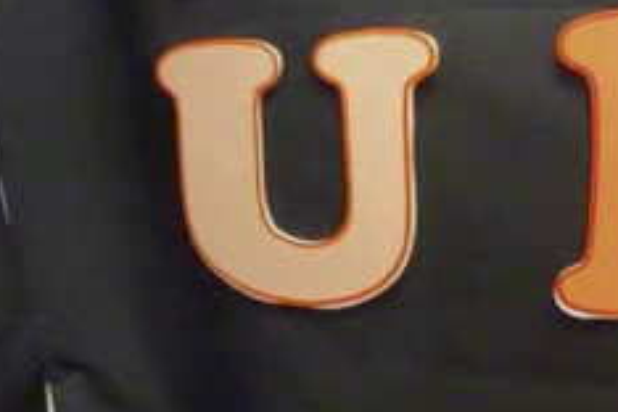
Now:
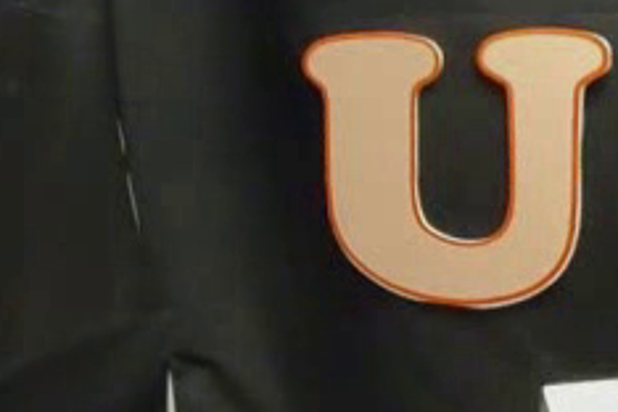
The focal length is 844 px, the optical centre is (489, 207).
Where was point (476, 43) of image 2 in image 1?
[312, 46]
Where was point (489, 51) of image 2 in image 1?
[324, 53]
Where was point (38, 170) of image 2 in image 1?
out of view
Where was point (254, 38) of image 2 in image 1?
[119, 47]
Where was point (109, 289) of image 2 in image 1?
out of view
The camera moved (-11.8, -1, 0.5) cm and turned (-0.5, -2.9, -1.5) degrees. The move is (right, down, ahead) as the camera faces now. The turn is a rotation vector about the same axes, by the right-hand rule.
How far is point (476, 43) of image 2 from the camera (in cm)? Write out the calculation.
Same point in image 1: (312, 46)
Lens distortion: too large to triangulate
Estimated depth ≈ 82.9 cm
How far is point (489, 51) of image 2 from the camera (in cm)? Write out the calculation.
Same point in image 1: (324, 53)
Lens distortion: too large to triangulate
Estimated depth ≈ 82.1 cm
